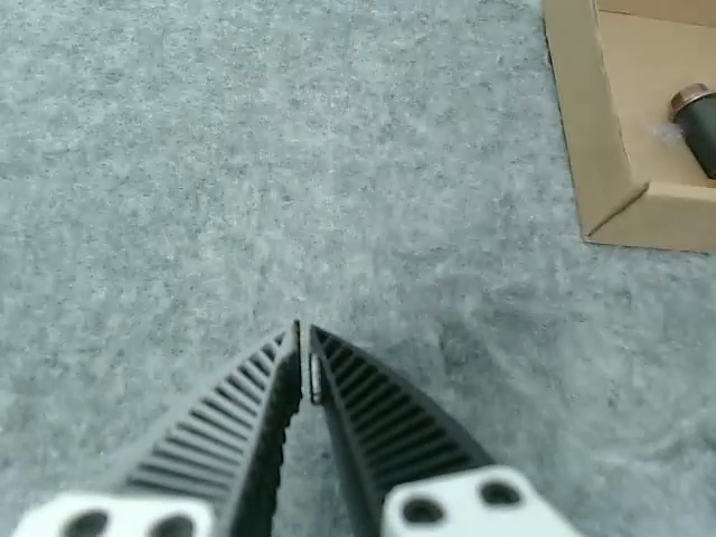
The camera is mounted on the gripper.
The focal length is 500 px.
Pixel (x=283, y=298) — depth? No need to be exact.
Seen from the camera, pixel (x=283, y=298) lies at a depth of 0.18 meters.
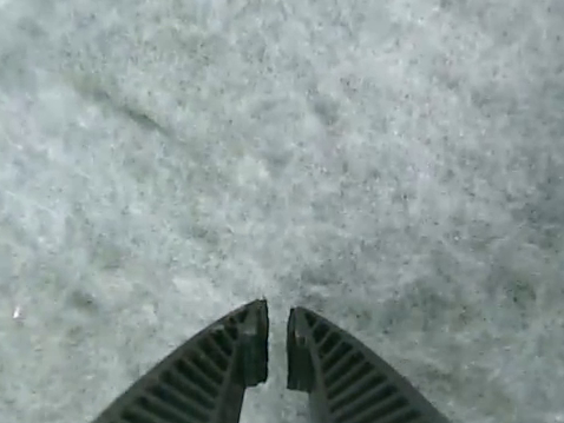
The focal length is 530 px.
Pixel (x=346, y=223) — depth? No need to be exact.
Seen from the camera, pixel (x=346, y=223) lies at a depth of 0.14 meters.
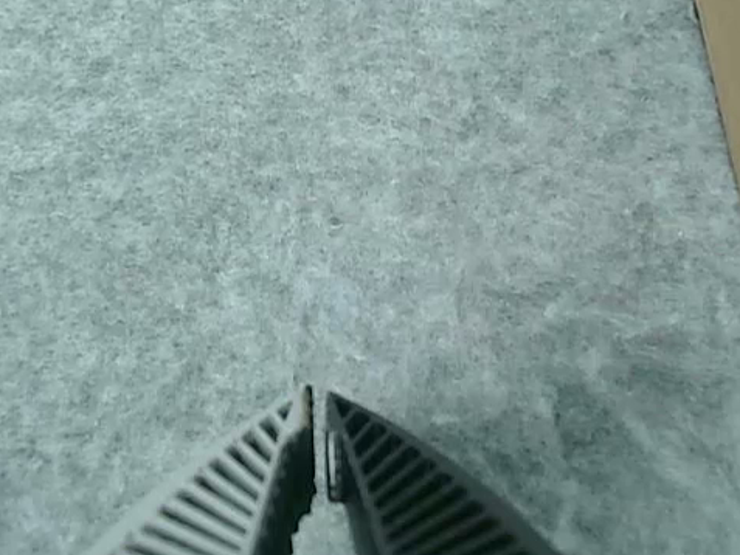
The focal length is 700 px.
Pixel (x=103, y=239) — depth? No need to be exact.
Seen from the camera, pixel (x=103, y=239) lies at a depth of 0.19 meters.
